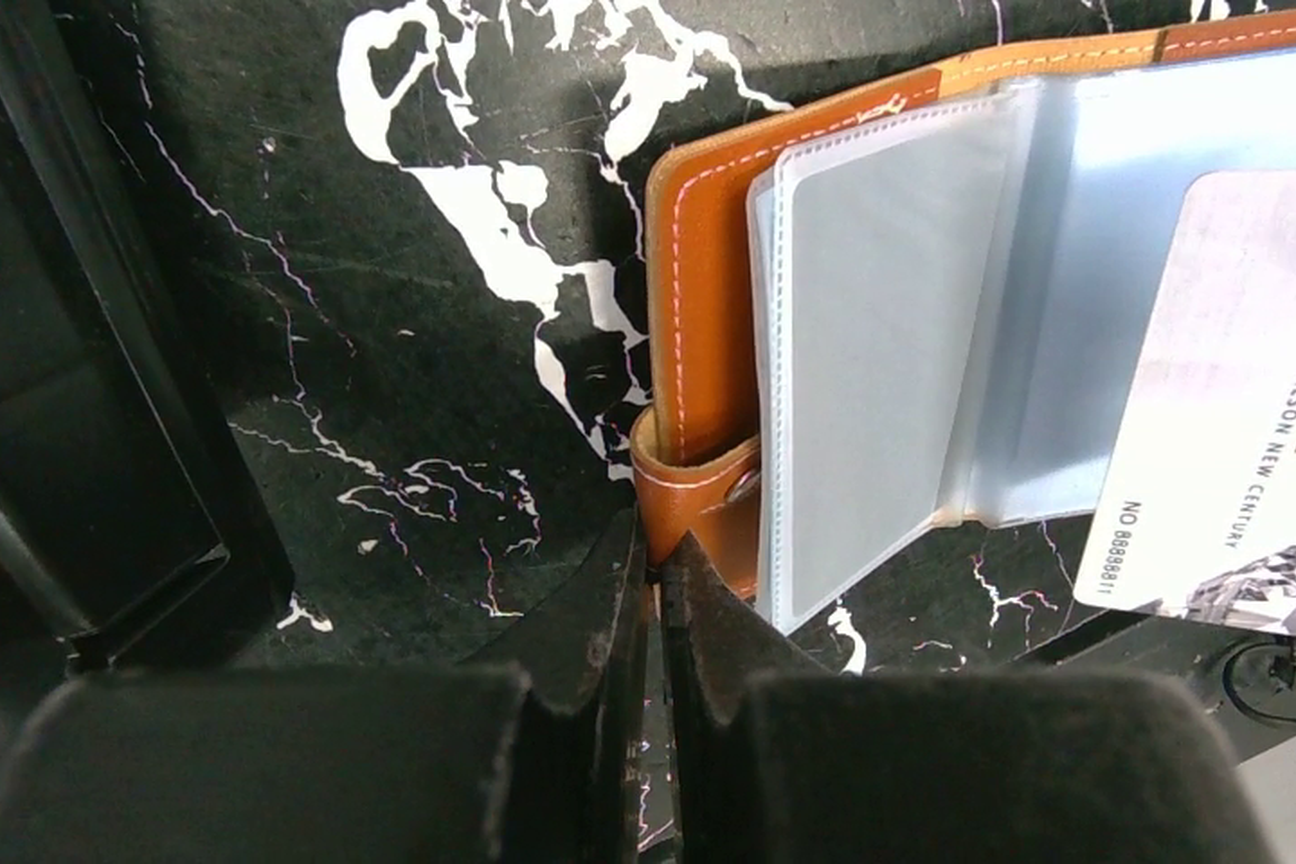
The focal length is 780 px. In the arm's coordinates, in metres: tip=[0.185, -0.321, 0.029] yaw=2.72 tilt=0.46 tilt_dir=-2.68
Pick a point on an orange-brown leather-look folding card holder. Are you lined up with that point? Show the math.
Orange-brown leather-look folding card holder: at (697, 449)
Going straight down, the gripper lands at: (634, 495)
Gap right in the picture ≈ 0.003 m
Gap up in the picture ≈ 0.027 m
Picture right, in the arm's axes = (cos(yaw), sin(yaw)) = (cos(2.72), sin(2.72)) = (-0.912, 0.409)
Picture up, in the arm's axes = (-sin(yaw), cos(yaw)) = (-0.409, -0.912)
Move = gap right × picture right + gap up × picture up = 0.003 × (-0.912, 0.409) + 0.027 × (-0.409, -0.912) = (-0.014, -0.023) m
Goal = tip + move = (0.185, -0.321) + (-0.014, -0.023) = (0.171, -0.344) m
Distance to move = √((-0.014)² + (-0.023)²) = 0.027 m
Lined up (within 0.02 m)? 0.027 ≥ 0.02, so no
